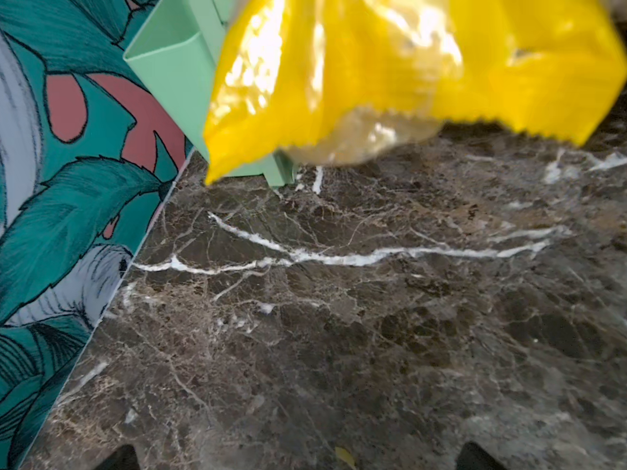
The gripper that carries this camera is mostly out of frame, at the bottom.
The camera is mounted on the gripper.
In this image, is the outermost yellow-tipped pack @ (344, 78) less than 6 cm from the tips of the fingers? Reply YES or NO.
NO

